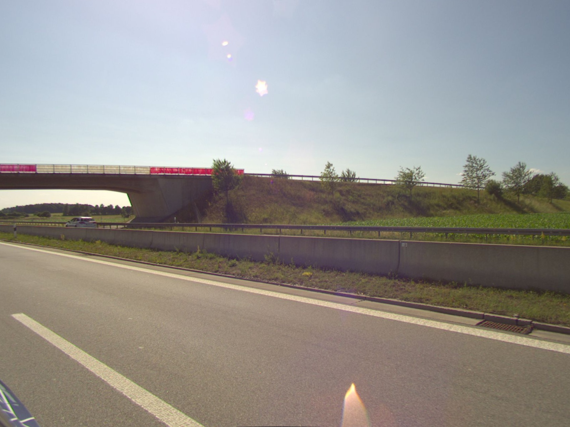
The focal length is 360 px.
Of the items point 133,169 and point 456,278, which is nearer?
point 456,278

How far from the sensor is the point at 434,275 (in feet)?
23.4

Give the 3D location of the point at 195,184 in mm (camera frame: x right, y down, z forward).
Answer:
(-13265, -4149, 52124)

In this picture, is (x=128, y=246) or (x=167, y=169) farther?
(x=167, y=169)

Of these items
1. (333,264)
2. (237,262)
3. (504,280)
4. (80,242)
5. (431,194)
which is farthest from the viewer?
(431,194)

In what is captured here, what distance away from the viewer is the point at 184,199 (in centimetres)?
5152

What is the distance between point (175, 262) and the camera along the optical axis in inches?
451

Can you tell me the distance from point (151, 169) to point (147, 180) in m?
1.88

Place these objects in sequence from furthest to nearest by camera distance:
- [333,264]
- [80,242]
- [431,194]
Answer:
1. [431,194]
2. [80,242]
3. [333,264]

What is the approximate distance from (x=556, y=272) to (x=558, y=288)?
0.85ft

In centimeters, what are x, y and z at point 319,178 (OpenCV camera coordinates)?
(587, -589, 6170)

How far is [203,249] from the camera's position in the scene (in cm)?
1216

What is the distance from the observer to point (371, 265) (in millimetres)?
8131

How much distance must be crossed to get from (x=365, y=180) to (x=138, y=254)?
58.2 m

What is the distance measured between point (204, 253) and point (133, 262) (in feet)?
8.90

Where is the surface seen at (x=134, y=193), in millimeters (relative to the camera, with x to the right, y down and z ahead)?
(-23234, -2960, 54670)

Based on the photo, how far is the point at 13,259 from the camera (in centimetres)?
1330

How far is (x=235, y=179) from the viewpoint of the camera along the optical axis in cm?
4756

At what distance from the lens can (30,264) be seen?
38.7ft

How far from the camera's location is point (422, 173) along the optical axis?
2449 inches

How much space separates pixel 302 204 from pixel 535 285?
4617 cm

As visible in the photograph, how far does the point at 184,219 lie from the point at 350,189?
28565 millimetres

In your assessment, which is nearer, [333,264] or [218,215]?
[333,264]
